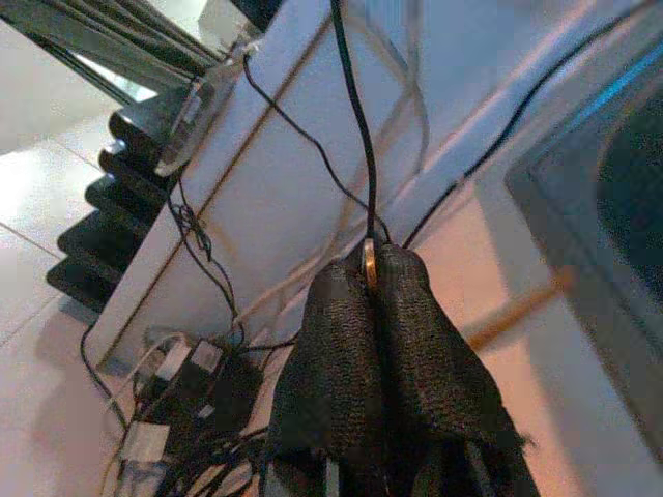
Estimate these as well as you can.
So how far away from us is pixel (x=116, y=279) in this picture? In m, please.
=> 0.60 meters
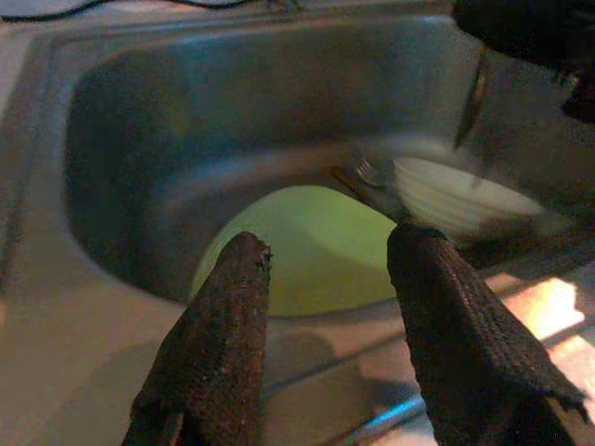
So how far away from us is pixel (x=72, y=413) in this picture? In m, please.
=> 0.10 meters
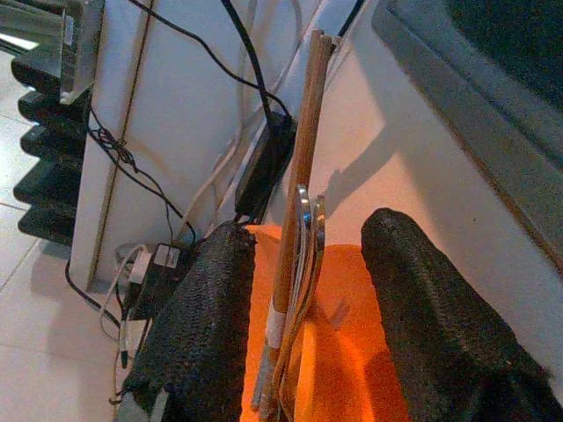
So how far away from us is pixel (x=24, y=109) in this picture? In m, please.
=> 0.48 meters
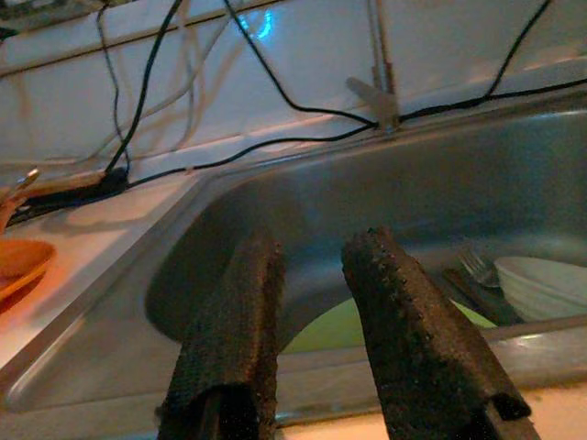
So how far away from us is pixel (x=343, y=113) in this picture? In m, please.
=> 0.50 meters
